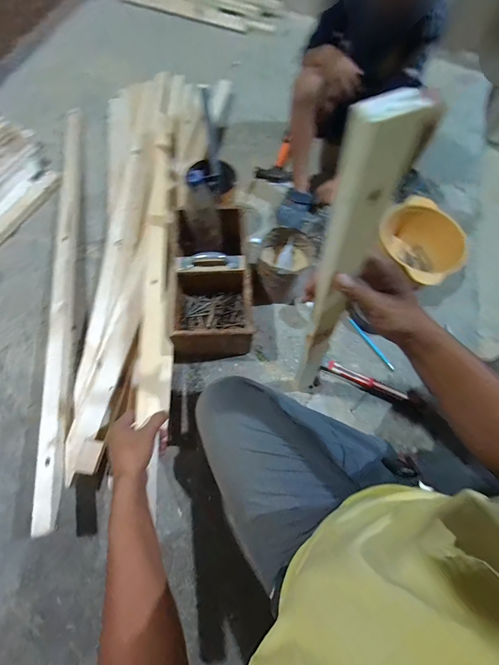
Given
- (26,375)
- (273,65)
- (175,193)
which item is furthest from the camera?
(273,65)

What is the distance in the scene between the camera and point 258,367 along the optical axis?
69.6 cm

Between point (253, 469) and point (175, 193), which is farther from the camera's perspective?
point (175, 193)

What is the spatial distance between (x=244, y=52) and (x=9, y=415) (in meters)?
1.522

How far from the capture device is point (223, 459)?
49.4 cm

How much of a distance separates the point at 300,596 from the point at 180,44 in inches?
66.36

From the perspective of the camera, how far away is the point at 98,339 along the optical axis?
0.653m

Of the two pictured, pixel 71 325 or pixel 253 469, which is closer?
pixel 253 469

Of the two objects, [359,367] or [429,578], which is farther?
[359,367]

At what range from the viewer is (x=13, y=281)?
29.76 inches

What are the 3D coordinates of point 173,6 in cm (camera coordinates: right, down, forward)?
(-35.4, -152.5, 137.3)

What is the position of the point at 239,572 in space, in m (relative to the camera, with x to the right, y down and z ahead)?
(-0.019, 0.454, 0.555)

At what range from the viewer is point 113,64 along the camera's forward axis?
123.9 centimetres

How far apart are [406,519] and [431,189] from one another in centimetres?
95.2

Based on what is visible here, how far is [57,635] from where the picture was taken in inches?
20.51

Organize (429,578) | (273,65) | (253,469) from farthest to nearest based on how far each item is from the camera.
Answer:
(273,65)
(253,469)
(429,578)

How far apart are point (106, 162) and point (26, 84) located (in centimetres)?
62.9

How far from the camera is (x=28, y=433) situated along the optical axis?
0.616 metres

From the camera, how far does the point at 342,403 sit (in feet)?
2.204

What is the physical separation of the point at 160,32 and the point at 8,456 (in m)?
1.566

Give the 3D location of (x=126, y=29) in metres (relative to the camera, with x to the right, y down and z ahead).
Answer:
(-0.489, -1.210, 1.172)

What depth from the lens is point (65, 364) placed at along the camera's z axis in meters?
0.626

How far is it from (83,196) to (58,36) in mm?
833
